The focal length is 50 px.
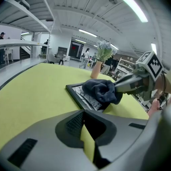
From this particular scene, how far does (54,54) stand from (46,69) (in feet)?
16.780

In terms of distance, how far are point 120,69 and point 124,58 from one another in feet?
4.254

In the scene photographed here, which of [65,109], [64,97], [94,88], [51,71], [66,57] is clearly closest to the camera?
[65,109]

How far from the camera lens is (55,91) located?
15.8 centimetres

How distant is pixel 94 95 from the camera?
0.193 metres

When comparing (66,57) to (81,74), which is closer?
(81,74)

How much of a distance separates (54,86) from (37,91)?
0.065m

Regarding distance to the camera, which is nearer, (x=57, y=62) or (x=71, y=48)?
(x=57, y=62)

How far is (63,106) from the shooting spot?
0.417ft

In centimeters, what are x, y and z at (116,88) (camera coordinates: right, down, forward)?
(10.7, 1.1, 15.9)

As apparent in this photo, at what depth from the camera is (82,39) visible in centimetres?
400.3

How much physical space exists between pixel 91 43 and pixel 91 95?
6048 millimetres

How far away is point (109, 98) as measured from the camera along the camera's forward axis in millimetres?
162

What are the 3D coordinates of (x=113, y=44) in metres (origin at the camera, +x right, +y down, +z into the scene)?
(2.447, -3.507, 3.313)

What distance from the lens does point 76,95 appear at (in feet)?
0.555

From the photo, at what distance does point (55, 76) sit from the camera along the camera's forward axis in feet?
0.792

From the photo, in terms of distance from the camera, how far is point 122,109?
0.200 meters
